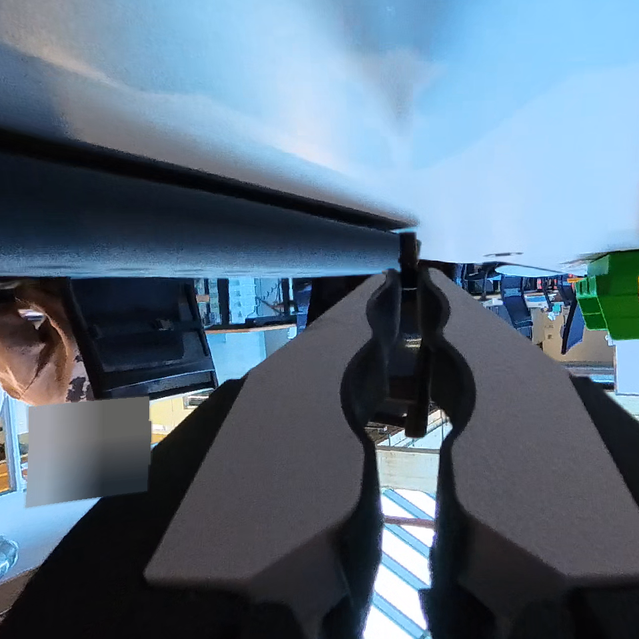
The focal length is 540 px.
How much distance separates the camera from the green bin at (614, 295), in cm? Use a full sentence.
The green bin at (614, 295) is at a depth of 56.6 cm.

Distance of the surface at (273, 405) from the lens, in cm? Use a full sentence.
Along the camera's viewing axis, the surface at (273, 405) is 9.3 cm out.

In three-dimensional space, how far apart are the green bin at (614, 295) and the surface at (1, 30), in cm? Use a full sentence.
The segment joining the green bin at (614, 295) and the surface at (1, 30) has a length of 62.2 cm.

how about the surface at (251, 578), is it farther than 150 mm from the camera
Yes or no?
No.

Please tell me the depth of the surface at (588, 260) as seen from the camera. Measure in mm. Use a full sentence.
Looking through the camera, the surface at (588, 260) is about 686 mm away.

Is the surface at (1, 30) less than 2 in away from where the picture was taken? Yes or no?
No.

